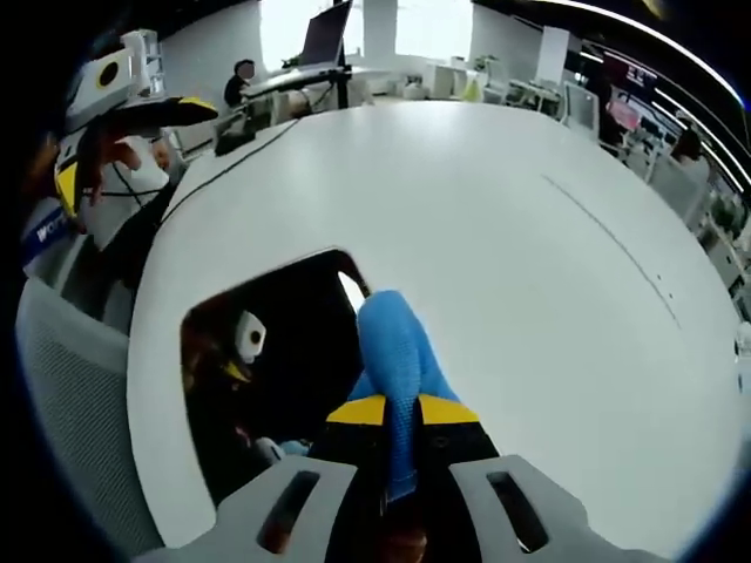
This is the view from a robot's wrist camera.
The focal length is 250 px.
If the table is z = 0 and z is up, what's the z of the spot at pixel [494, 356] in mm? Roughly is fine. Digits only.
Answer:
0
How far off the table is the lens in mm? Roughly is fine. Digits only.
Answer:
144
